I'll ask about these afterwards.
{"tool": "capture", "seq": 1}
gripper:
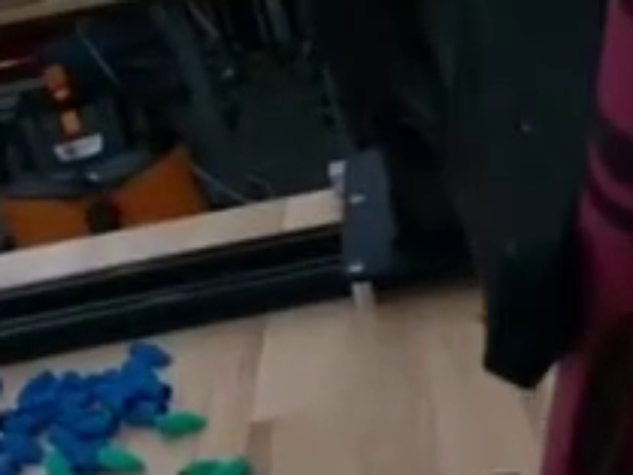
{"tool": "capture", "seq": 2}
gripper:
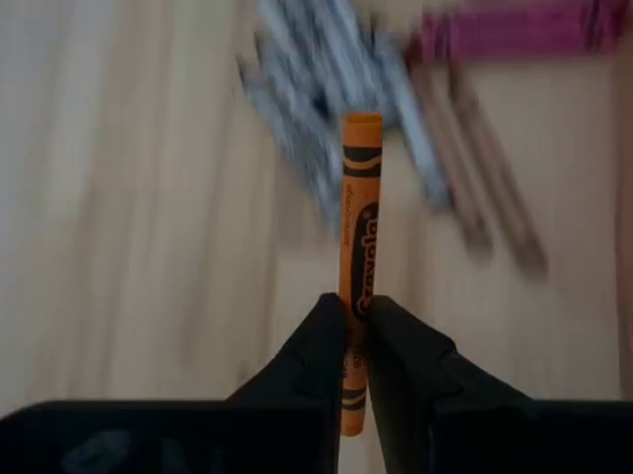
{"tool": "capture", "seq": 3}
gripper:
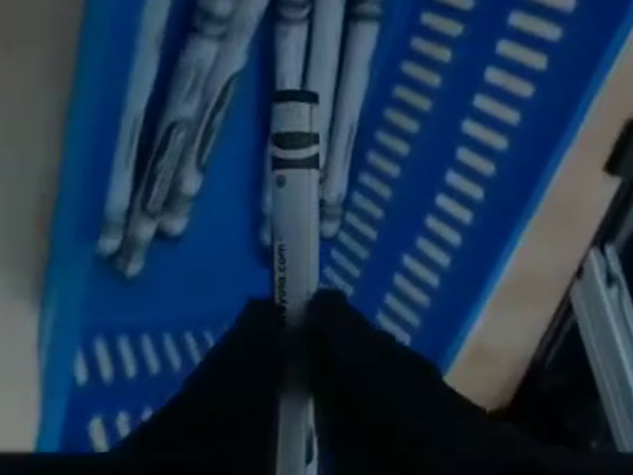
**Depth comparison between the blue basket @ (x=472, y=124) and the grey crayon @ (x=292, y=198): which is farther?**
The blue basket

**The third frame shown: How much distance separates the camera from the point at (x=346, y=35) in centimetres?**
Approx. 16.7 centimeters

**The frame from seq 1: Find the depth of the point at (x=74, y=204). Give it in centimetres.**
Approx. 234.2 centimeters

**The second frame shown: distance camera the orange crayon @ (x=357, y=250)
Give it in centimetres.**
Approx. 9.7 centimeters

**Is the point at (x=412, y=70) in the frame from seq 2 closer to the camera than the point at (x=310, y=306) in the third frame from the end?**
Yes

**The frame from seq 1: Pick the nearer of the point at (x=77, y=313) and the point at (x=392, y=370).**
The point at (x=392, y=370)

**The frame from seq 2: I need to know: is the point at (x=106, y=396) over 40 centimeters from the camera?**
No

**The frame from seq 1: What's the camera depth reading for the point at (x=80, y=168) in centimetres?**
Approx. 243.1 centimeters

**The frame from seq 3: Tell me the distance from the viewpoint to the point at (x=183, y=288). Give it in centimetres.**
Approx. 18.6 centimeters

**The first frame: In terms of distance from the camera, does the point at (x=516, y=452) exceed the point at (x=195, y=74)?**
No

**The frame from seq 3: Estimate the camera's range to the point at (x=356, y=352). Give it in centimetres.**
Approx. 8.4 centimeters

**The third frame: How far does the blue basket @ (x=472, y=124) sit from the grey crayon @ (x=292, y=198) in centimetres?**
Approx. 8.2 centimeters

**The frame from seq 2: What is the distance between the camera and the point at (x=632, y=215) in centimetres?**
Approx. 16.4 centimeters

